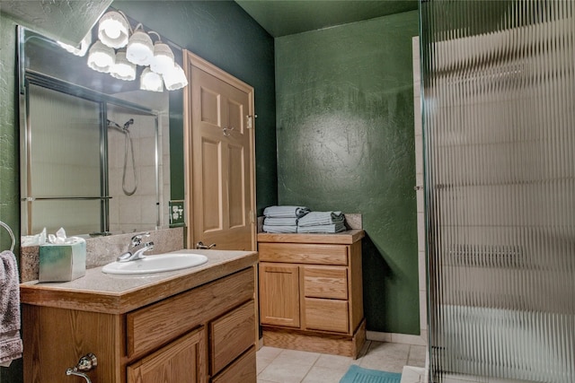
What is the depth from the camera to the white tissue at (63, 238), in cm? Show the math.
Edge pixels: (47, 239), (84, 239)
True size across the view ≈ 13.4 cm
Apparent size = 84 − 47 = 37 px
Focal length ≈ 360 px
Distance = focal length × true size / apparent size = 360 × 13.4 / 37 = 130.4 cm
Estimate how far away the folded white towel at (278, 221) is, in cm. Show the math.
Edge pixels: (263, 222), (297, 221)
True size across the view ≈ 27.1 cm
Apparent size = √((297 − 263)² + (222 − 221)²) = 34 px
Distance = focal length × true size / apparent size = 360 × 27.1 / 34 = 286.9 cm
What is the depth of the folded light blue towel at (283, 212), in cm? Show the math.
Edge pixels: (263, 211), (309, 211)
True size across the view ≈ 37.5 cm
Apparent size = 309 − 263 = 46 px
Distance = focal length × true size / apparent size = 360 × 37.5 / 46 = 293.5 cm
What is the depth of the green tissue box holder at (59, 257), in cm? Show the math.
Edge pixels: (38, 259), (86, 259)
True size across the view ≈ 16.2 cm
Apparent size = 86 − 38 = 48 px
Distance = focal length × true size / apparent size = 360 × 16.2 / 48 = 121.5 cm
